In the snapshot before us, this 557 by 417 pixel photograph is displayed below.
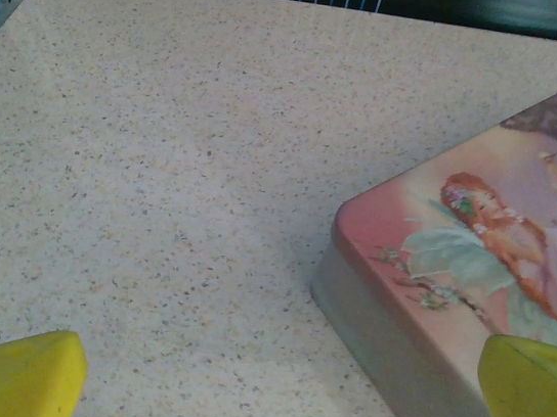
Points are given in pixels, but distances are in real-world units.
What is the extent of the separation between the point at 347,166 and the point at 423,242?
14.8 centimetres

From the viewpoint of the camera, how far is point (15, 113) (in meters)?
0.319

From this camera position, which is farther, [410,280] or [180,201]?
[180,201]

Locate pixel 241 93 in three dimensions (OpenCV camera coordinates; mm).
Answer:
(-34, -104, 358)

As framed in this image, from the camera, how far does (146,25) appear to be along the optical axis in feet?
1.321

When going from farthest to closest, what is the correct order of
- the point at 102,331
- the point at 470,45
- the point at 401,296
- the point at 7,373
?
the point at 470,45, the point at 102,331, the point at 401,296, the point at 7,373

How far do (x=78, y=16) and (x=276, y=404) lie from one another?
0.408m

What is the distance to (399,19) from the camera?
0.458 metres

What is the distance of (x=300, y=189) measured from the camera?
0.305 meters

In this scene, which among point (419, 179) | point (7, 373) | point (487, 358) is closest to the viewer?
point (7, 373)

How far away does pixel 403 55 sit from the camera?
41.9cm

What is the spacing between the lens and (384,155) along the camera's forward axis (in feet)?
1.094

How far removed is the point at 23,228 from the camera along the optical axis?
0.263 meters

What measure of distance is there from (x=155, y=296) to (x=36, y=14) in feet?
1.103

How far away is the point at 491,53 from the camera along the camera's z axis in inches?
17.30

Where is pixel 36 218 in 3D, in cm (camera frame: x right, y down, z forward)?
(-16.5, 0.7, 26.8)

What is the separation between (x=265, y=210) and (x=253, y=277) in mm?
54

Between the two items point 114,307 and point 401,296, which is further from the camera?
point 114,307

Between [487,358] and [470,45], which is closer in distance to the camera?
[487,358]

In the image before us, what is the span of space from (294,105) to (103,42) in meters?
0.197

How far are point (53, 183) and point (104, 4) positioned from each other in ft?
0.780

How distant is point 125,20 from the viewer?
40.3 cm

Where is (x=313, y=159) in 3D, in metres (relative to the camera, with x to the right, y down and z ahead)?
(0.028, -0.039, 0.323)
